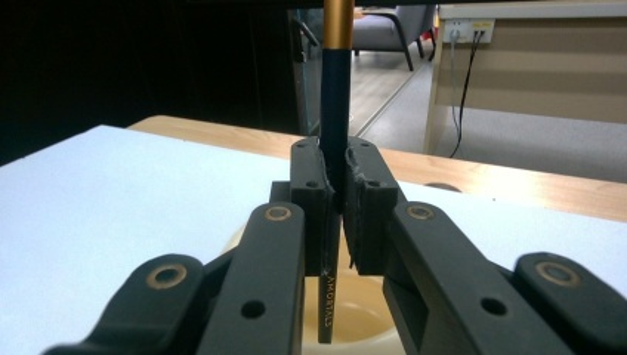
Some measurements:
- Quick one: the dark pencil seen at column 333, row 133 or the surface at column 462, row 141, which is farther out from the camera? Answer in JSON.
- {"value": "surface at column 462, row 141"}
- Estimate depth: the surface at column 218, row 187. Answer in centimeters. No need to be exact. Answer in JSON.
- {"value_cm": 36}
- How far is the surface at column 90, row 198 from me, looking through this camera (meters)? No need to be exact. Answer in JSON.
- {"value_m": 0.36}
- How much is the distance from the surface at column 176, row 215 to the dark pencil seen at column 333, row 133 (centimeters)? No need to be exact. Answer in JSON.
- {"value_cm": 28}
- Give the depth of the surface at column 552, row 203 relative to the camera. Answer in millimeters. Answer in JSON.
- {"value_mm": 316}
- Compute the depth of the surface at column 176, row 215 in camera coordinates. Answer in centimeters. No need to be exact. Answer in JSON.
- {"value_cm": 32}
